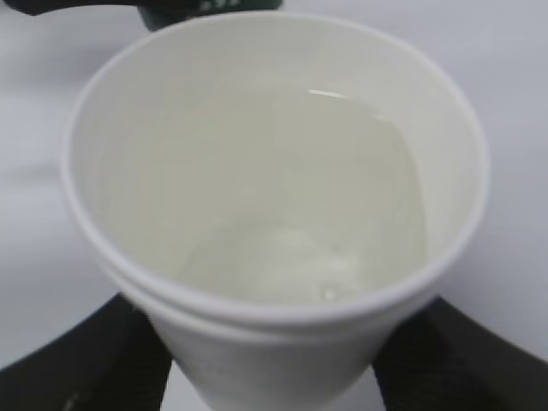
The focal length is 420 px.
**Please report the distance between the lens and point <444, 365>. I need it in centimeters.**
6.8 centimeters or so.

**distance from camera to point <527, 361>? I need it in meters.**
It's about 0.067 meters away.

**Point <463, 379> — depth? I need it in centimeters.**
About 6.2 centimeters from the camera.

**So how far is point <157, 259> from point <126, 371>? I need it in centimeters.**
I get 4.5 centimeters.

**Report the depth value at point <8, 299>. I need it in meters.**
The depth is 0.205 meters.

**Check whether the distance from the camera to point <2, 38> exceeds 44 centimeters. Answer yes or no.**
no

